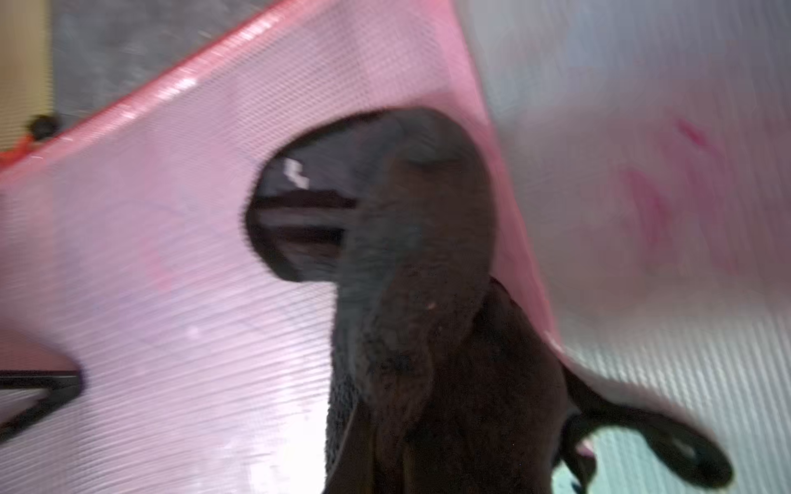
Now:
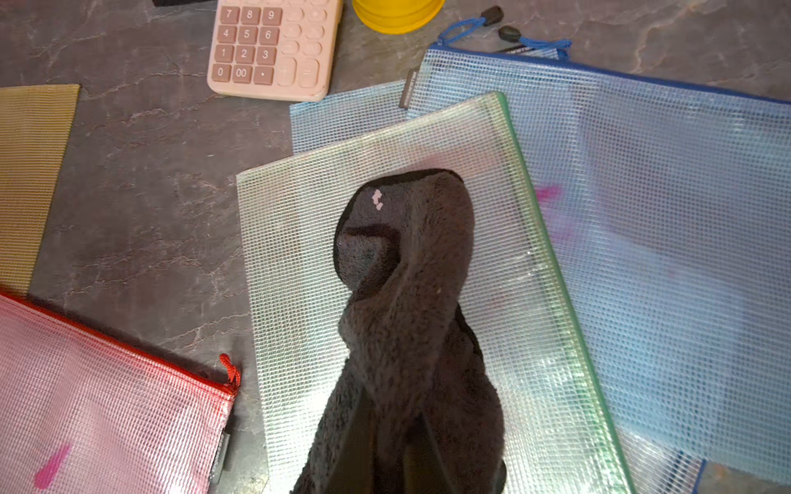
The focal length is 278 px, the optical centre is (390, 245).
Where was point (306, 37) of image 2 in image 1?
out of view
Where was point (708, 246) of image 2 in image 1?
out of view
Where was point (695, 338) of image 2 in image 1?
out of view
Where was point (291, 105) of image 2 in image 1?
out of view
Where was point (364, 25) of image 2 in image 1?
out of view
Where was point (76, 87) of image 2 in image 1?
out of view
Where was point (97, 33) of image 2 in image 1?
out of view
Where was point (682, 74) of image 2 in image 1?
out of view
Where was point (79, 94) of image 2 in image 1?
out of view
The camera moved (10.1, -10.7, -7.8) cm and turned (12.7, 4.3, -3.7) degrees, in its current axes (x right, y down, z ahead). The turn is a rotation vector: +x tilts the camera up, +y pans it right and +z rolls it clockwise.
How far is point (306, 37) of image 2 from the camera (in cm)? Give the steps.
Same point in image 1: out of view, so can't triangulate
Depth ≈ 24.8 cm
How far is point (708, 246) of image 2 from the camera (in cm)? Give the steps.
Same point in image 1: out of view, so can't triangulate
Depth ≈ 19.4 cm
